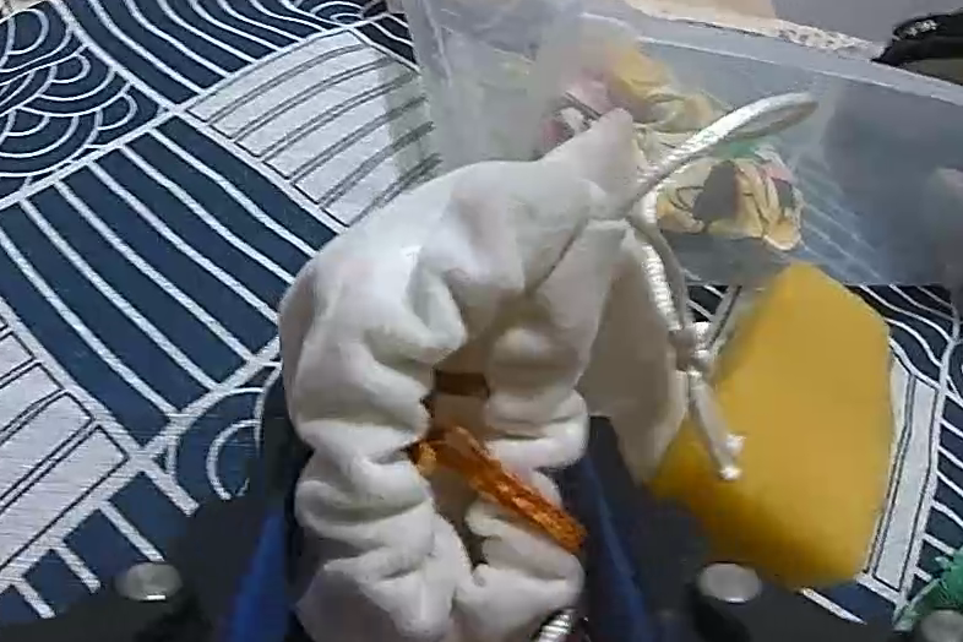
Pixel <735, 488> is 1.2 in above the table.
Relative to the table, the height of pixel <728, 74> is 2.7 in.
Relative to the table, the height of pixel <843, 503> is 1.3 in.
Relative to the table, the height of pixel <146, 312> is 0.0 in.
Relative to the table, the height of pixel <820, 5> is 0.8 in.
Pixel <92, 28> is 0.0 in above the table.
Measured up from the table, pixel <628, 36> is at 2.9 in.
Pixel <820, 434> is 1.3 in above the table.
